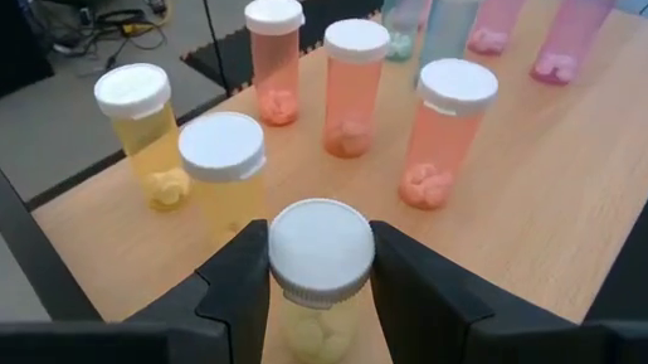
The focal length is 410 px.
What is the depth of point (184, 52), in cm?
220.6
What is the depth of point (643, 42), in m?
0.270
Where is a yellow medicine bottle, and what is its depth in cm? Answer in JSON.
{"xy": [132, 88], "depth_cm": 14.8}
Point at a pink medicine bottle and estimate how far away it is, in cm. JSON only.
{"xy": [457, 87], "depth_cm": 14.1}
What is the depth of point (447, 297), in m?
0.065
